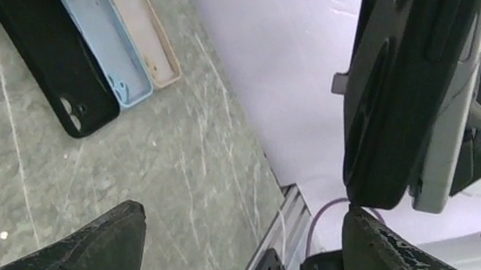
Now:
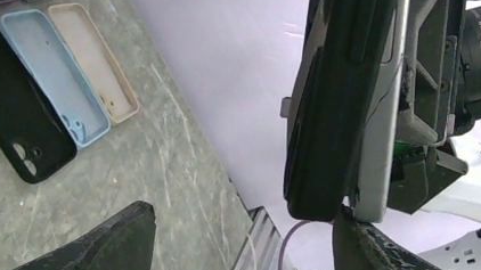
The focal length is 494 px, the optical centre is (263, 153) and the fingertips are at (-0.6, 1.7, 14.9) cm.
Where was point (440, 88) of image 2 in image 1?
out of view
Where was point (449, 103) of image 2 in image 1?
out of view
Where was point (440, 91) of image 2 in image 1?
out of view
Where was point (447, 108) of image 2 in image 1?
out of view
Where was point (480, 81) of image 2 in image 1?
out of view
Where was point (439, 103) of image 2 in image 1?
out of view
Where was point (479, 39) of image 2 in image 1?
out of view
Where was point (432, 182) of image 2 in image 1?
[477, 166]
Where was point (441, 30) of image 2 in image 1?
out of view
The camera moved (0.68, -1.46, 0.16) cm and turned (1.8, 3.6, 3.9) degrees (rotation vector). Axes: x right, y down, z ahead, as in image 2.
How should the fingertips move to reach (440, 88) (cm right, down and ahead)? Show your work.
In image 1: out of view, so can't triangulate
Depth: about 21.2 cm
Right of the camera = (x - centre x) * depth / focal length = (440 - 263) * 21.2 / 494 = 7.6 cm
Down from the camera = (y - centre y) * depth / focal length = (88 - 153) * 21.2 / 494 = -2.8 cm
Offset = (right, down, depth) - fingertips = (7.6, -2.8, 21.2) - (-0.6, 1.7, 14.9) = (8.2, -4.5, 6.3) cm
Would closing now pinch that exact spot? no
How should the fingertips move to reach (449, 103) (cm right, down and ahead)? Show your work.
In image 1: out of view, so can't triangulate
Depth: about 21.5 cm
Right of the camera = (x - centre x) * depth / focal length = (449 - 263) * 21.5 / 494 = 8.1 cm
Down from the camera = (y - centre y) * depth / focal length = (103 - 153) * 21.5 / 494 = -2.2 cm
Offset = (right, down, depth) - fingertips = (8.1, -2.2, 21.5) - (-0.6, 1.7, 14.9) = (8.7, -3.9, 6.6) cm
Would closing now pinch that exact spot? no
